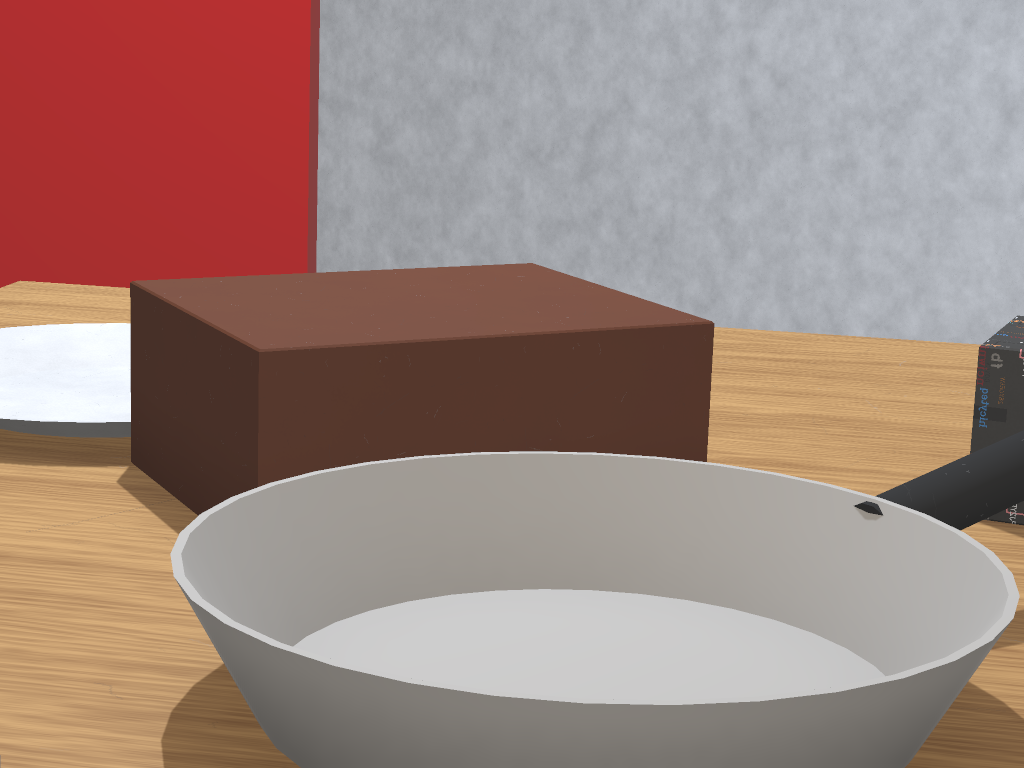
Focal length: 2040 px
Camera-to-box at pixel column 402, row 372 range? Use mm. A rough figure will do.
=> 727 millimetres
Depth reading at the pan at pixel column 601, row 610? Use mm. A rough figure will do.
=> 667 millimetres
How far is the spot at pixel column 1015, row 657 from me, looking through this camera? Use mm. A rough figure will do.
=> 648 millimetres
